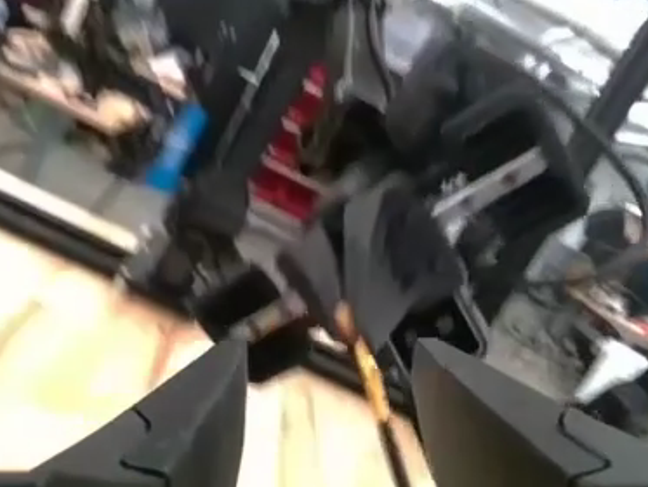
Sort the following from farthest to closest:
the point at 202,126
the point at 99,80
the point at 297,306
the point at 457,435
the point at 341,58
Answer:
the point at 202,126 > the point at 99,80 > the point at 341,58 > the point at 297,306 > the point at 457,435

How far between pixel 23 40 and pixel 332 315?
241.2cm

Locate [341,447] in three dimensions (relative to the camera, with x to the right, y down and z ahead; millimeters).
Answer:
(18, 218, 592)

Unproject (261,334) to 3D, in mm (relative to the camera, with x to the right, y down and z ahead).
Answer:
(-33, 48, 293)

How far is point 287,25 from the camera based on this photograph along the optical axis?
1.875ft

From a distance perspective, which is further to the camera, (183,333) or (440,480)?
(183,333)

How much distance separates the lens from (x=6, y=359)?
44.1 centimetres

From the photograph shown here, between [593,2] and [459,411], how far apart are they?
4681 mm

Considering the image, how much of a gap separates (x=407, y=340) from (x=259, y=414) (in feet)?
1.048

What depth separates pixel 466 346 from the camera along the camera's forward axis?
0.291 metres

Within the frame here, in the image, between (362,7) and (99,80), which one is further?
(99,80)

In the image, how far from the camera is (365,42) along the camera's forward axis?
0.449 metres

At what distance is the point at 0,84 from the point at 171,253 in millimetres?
1477

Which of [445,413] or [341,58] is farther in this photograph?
[341,58]

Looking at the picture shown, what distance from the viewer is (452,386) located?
8.7cm

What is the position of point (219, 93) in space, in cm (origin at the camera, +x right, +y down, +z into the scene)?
(-81.7, -116.3, 437.1)

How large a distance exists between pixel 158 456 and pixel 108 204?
357.8 centimetres

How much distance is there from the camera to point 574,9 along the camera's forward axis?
13.458ft

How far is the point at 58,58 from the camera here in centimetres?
211.7

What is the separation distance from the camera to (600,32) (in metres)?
4.117

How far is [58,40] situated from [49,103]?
1.572ft

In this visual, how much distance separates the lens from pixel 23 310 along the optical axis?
1.692 feet

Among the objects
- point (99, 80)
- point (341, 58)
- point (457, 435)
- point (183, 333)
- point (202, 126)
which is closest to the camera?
point (457, 435)
